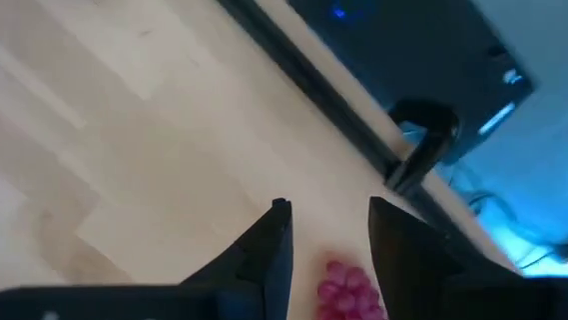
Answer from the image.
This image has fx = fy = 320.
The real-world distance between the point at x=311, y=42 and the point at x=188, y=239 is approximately 190 mm.
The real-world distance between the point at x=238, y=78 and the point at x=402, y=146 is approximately 141 mm.
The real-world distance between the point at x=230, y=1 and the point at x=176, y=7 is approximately 43 mm.
